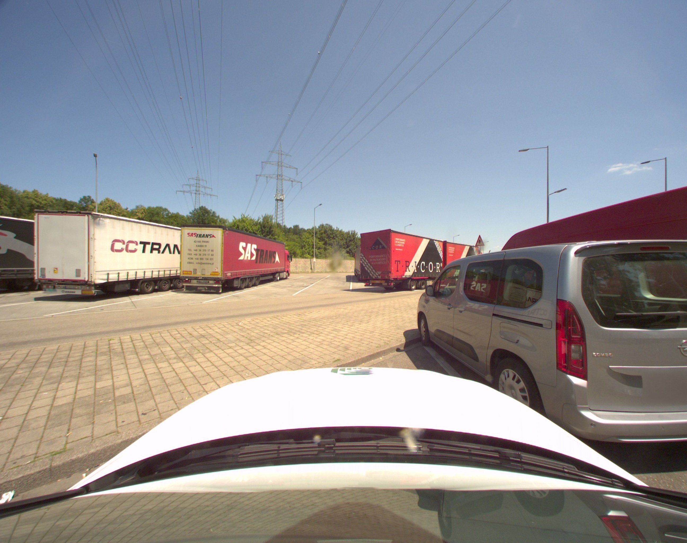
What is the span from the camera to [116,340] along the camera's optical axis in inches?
200

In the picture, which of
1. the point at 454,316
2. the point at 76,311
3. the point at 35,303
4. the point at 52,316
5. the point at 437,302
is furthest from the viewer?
the point at 35,303

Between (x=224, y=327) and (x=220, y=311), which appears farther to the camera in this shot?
(x=220, y=311)

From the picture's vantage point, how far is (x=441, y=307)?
427 centimetres

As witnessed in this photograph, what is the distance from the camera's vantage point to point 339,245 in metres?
57.6

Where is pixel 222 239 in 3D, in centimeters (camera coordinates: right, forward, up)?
(-734, 1496, 176)

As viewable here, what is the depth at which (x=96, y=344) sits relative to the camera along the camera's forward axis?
4742mm

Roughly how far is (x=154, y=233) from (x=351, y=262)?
42989 mm

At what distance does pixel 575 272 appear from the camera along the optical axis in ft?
6.88

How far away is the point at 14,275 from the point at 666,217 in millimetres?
24146

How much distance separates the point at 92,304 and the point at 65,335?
696 centimetres

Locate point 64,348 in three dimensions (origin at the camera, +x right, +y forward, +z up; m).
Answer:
(-4.96, 4.49, -1.36)

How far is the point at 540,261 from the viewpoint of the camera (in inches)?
92.2

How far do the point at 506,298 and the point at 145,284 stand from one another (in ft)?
58.4

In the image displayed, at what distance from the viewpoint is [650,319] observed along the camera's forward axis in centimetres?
199

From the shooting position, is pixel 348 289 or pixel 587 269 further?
pixel 348 289

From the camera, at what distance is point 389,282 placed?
16.5 meters

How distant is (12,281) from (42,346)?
15561 mm

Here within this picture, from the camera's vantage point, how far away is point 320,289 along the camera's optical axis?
19.3 metres

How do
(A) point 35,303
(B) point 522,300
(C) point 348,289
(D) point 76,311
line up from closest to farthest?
(B) point 522,300 → (D) point 76,311 → (A) point 35,303 → (C) point 348,289

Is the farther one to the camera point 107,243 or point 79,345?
point 107,243

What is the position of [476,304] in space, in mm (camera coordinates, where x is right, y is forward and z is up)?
(1605, 3210, -423)

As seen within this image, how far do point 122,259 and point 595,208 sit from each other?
17755 millimetres
